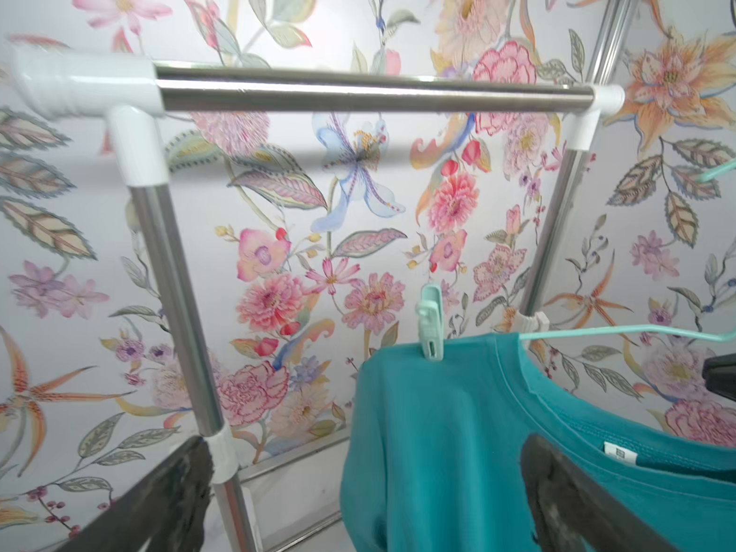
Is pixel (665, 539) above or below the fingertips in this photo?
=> Below
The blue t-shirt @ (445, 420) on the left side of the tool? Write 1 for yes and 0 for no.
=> 0
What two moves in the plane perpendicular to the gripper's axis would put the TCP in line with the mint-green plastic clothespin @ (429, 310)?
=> 40mm right, 24mm down
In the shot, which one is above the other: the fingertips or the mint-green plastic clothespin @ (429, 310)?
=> The mint-green plastic clothespin @ (429, 310)
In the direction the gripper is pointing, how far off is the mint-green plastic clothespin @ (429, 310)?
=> Around 111mm
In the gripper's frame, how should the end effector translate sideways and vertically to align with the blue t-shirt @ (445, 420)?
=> 54mm right, 95mm down
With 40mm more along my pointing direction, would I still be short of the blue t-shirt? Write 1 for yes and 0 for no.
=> 1
